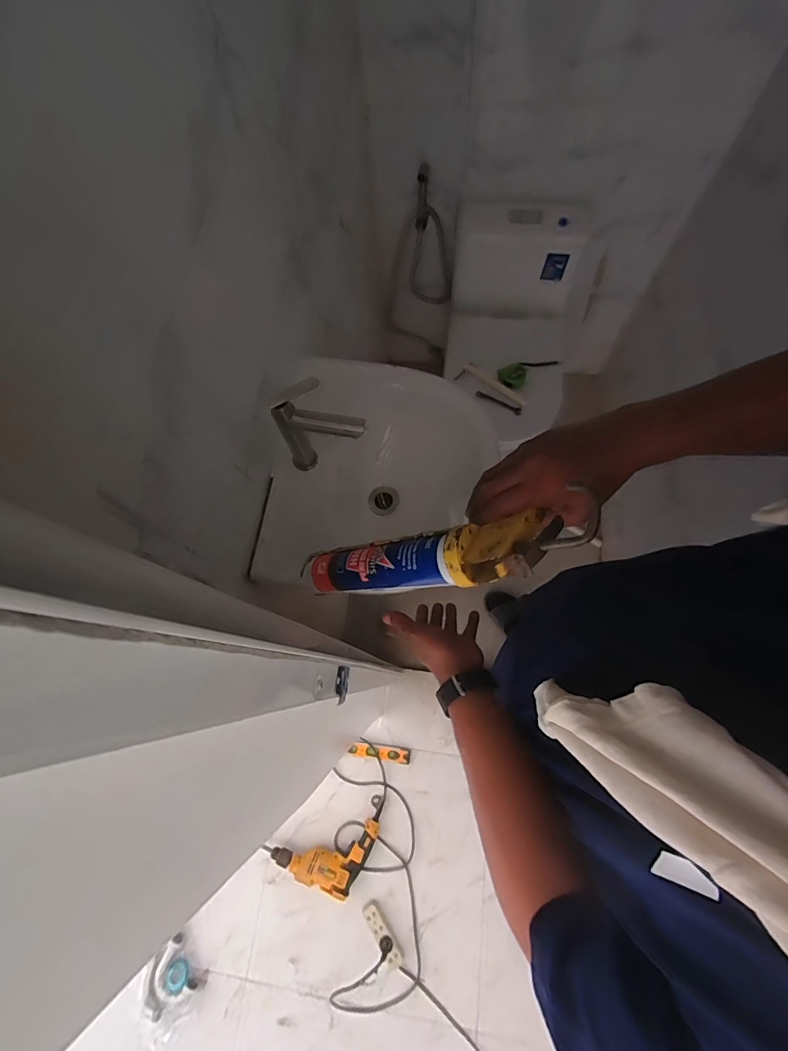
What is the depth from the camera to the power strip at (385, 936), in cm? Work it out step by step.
Edge pixels: (367, 903), (399, 969)
True size across the line of sight: about 19.9 cm
Apparent size = sqrt((399 - 367)^2 + (969 - 903)^2) = 73 px
Focal length: about 430 px
Depth = focal length * true size / apparent size = 430 * 19.9 / 73 = 117.2 cm
